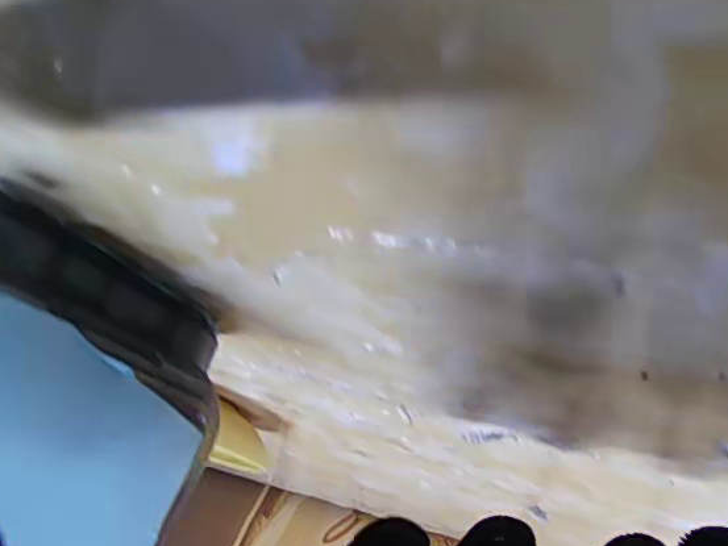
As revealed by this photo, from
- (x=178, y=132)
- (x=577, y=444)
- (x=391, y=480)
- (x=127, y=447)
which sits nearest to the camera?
(x=178, y=132)

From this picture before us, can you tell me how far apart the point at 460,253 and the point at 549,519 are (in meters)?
0.234

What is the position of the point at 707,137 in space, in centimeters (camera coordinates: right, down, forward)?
(3.2, -1.2, 6.8)

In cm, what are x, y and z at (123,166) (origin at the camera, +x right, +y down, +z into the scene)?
(-3.7, -1.6, 11.7)

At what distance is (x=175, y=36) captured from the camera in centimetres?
8.2

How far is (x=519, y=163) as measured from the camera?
0.081 meters

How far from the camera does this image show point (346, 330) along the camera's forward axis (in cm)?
15.4

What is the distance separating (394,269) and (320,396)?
0.370ft

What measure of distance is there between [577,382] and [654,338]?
0.031 metres

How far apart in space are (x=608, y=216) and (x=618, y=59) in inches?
0.99

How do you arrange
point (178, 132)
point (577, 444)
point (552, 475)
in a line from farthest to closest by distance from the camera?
point (552, 475) > point (577, 444) > point (178, 132)

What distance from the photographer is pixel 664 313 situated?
3.94 inches

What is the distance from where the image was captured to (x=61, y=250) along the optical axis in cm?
14.7

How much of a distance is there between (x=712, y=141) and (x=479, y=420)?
129 mm

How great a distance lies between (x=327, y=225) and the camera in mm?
111

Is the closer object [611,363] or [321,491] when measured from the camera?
[611,363]

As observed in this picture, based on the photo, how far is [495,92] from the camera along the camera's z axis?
7.2 centimetres

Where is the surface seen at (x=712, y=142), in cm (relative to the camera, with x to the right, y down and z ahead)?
(3.3, -1.2, 6.8)

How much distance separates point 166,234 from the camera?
0.136 meters

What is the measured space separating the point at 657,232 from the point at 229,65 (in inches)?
2.05

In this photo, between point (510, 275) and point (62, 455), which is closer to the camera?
point (510, 275)

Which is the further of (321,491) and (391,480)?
(321,491)

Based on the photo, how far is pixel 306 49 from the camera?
0.076 meters
